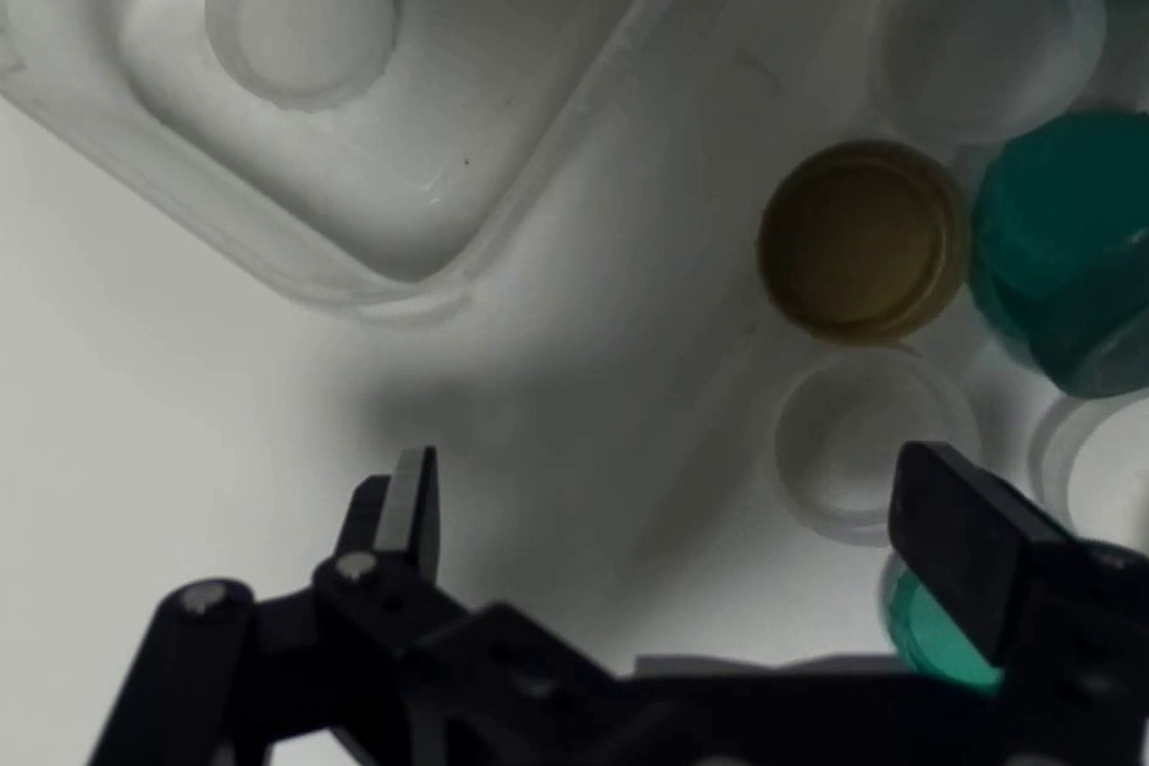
### Planning a pinch grasp: is the brown cap narrower than the 2.3 cm finger gap? True or false?
false

### Depth to the brown cap, please. In cm, please. Roughly is fine.
17 cm

